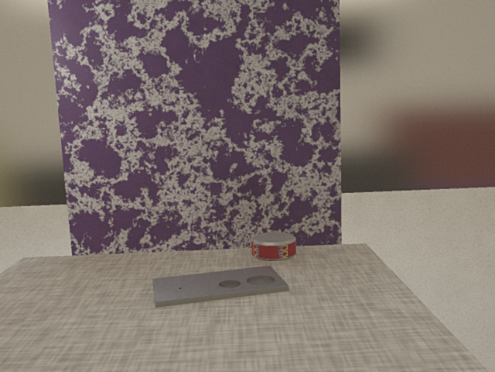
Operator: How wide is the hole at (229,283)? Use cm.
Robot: 3
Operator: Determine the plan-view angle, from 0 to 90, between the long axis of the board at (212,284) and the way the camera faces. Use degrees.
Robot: 77
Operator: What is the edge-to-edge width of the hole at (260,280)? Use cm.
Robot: 5
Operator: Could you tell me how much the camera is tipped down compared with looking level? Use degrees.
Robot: 9
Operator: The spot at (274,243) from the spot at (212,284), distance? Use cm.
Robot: 17
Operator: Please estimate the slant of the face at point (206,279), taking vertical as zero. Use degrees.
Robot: 90
